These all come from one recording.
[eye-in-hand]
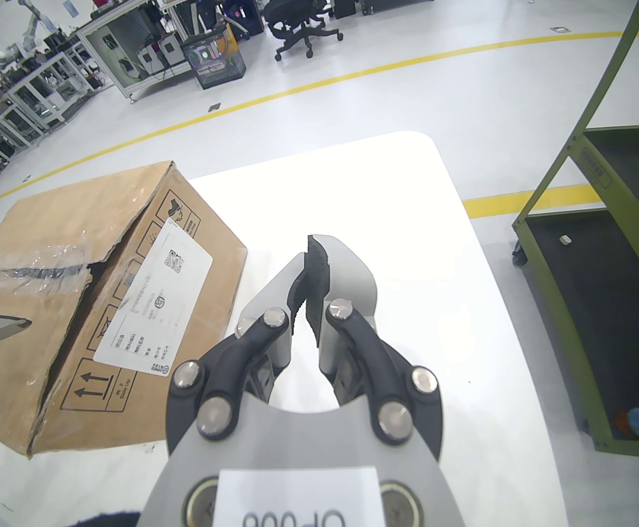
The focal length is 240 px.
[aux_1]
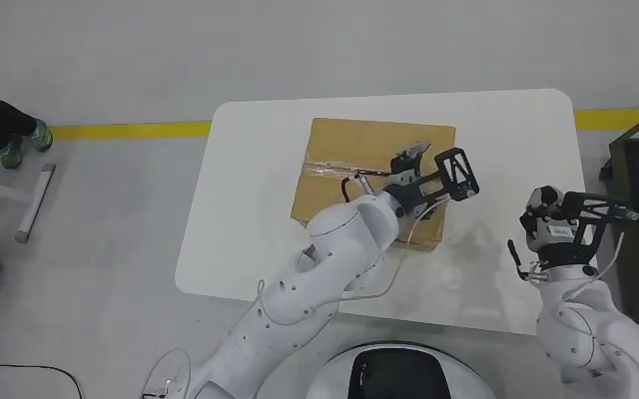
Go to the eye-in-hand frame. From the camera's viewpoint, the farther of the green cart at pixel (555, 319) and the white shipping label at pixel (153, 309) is the green cart.
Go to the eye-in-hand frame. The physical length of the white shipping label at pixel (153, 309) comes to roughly 13cm.
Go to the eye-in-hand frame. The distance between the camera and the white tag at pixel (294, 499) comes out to 5cm.
